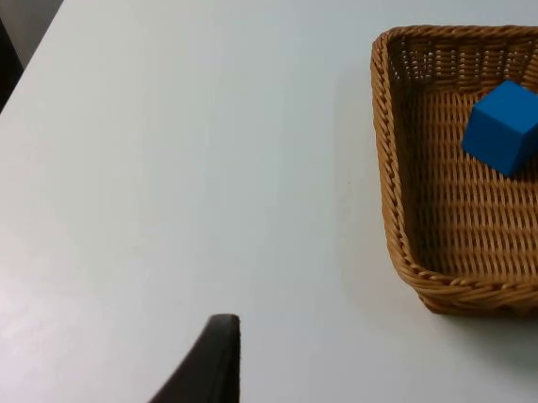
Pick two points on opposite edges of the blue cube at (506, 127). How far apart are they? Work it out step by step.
Real size ~ 7.1 cm
Edges: (487, 164), (527, 89)
Size in the image = sqrt((527 - 487)**2 + (164 - 89)**2) = 85 px
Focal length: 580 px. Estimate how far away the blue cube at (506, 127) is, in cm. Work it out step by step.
Distance from the camera = focal length * real size / size in the image = 580 * 7.1 / 85 = 48.4 cm
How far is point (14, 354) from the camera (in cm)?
43.2
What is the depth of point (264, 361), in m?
0.419
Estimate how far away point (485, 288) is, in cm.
37.8
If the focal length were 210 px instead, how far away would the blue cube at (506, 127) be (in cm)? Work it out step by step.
Distance from the camera = focal length * real size / size in the image = 210 * 7.1 / 85 = 17.5 cm
